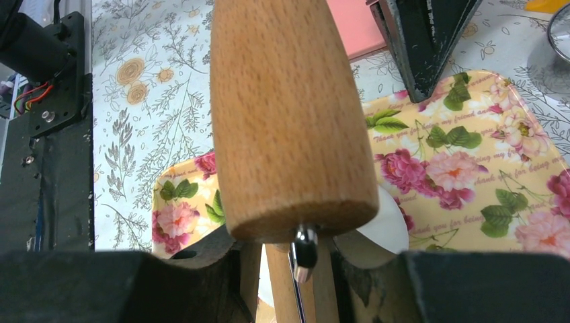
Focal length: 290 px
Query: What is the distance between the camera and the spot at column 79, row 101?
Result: 0.343 metres or so.
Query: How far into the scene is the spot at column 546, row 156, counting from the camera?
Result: The depth is 0.186 metres.
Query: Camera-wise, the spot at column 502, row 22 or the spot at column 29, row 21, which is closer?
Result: Going with the spot at column 502, row 22.
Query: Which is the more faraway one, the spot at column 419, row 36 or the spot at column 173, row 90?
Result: That would be the spot at column 173, row 90.
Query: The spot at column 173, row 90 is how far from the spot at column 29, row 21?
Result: Roughly 0.187 metres in a straight line.
